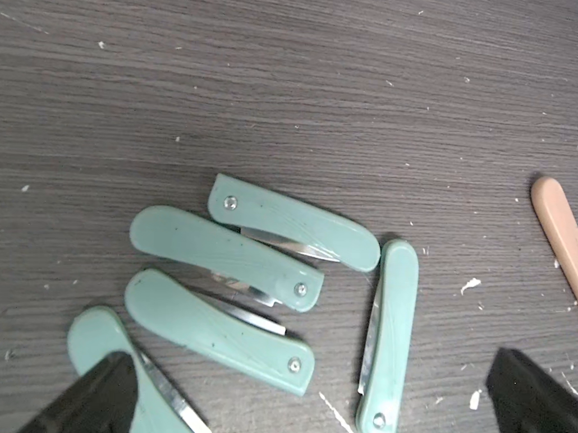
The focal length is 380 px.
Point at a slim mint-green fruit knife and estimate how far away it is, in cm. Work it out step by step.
Pixel: (186, 317)
Edge pixels: (126, 289), (312, 372)
Span in the image = √((312 − 126)² + (372 − 289)²) = 204 px
Physical span ≈ 9.7 cm
Distance = focal length × physical span / span in the image = 380 × 9.7 / 204 = 18.1 cm
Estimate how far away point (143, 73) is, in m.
0.195
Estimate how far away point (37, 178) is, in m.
0.172
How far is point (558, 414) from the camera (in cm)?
7.2
